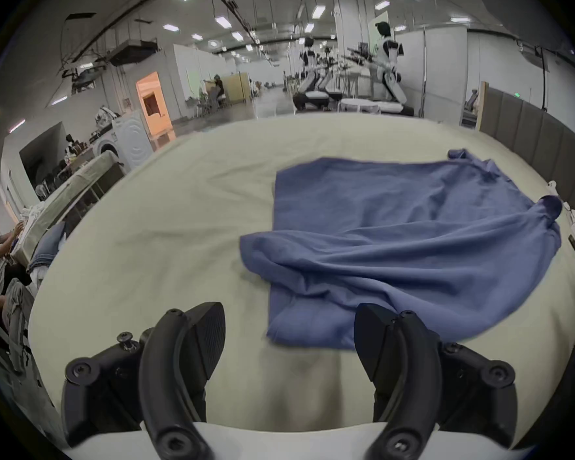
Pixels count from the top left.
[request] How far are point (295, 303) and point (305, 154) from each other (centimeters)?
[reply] ~32.5 cm.
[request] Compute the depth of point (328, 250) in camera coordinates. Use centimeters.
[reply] ~17.0 cm.
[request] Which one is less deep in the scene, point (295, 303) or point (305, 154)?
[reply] Point (295, 303).
